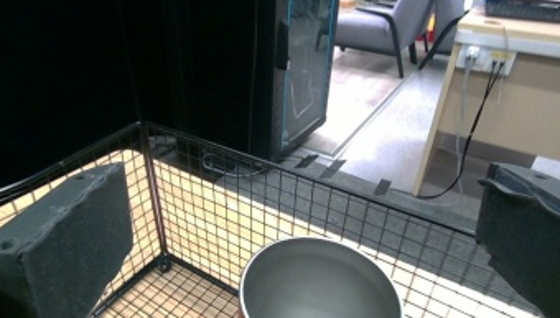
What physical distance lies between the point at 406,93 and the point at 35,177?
2713 millimetres

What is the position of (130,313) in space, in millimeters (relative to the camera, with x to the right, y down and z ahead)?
(-135, 140, 323)

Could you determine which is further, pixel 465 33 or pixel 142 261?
pixel 465 33

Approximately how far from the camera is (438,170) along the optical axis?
176.1 cm

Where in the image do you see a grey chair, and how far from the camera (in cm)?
[397,17], 284.5 cm

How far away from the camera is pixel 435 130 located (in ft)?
4.704

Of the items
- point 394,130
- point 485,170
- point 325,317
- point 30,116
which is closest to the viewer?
point 325,317

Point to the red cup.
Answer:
(322, 295)

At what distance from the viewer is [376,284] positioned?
0.684 ft

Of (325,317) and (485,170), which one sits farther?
(485,170)

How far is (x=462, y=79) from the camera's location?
4.273ft

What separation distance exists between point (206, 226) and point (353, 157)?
58.73 inches

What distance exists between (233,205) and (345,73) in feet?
8.949

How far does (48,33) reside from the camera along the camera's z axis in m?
0.970

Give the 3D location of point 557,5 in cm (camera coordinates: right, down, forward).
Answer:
(108.9, -60.2, 140.5)

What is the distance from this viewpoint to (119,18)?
1.149 m

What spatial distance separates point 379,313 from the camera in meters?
0.208

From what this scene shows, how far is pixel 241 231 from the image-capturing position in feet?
1.376

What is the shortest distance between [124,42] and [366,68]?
238.4cm

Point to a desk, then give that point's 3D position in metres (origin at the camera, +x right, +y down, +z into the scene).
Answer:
(550,78), at (0.887, -0.265, 1.177)

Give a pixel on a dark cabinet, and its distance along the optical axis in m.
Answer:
[287,45], 1.338 m
